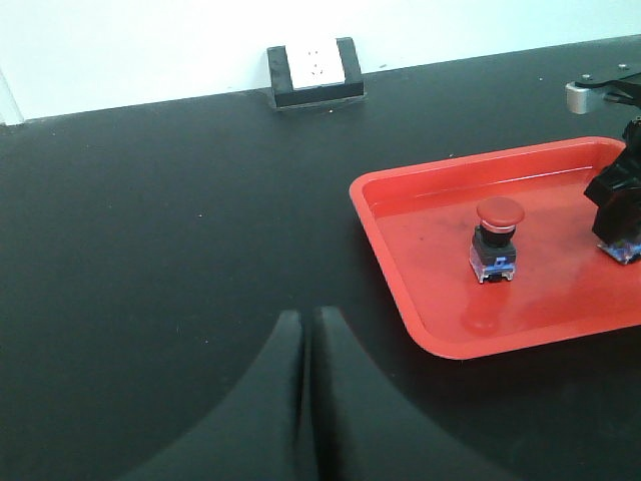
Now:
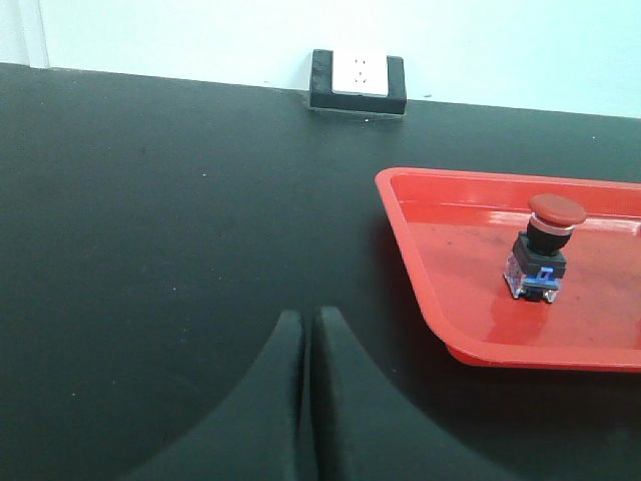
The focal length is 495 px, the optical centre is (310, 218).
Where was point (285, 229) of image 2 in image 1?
[282, 257]
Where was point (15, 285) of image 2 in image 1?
[80, 369]
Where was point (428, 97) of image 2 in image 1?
[383, 67]
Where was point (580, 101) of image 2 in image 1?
[526, 38]
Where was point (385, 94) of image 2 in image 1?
[342, 81]
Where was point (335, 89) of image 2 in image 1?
[295, 87]
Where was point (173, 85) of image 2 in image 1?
[145, 113]
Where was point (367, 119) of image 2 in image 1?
[331, 110]
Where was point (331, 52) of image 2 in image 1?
[283, 47]
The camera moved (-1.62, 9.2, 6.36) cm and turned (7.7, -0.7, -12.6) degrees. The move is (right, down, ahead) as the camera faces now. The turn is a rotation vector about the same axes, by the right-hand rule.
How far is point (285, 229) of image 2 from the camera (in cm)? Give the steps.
In image 1: (282, 257)
Lens distortion: small
Corrected for the turn = (282, 257) rotated by (-7.7, 0.7, 12.6) degrees = (272, 318)
Disparity in y = 318 - 229 = 89 px
Pixels from centre = 318 - 218 = 100 px
Depth = (focal length * move down - pixels from centre * move ahead) / disparity = (495 * 9.2 - 100 * 6.36) / 89 = (4554 - 636) / 89 = 3918 / 89 = 44.0 cm
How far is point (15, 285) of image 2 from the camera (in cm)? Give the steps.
In image 1: (80, 369)
Lens distortion: small
Corrected for the turn = (80, 369) rotated by (-7.7, 0.7, 12.6) degrees = (41, 387)
Disparity in y = 387 - 285 = 102 px
Pixels from centre = 387 - 218 = 169 px
Depth = (focal length * move down - pixels from centre * move ahead) / disparity = (495 * 9.2 - 169 * 6.36) / 102 = (4554 - 1074.84) / 102 = 3479.16 / 102 = 34.1 cm
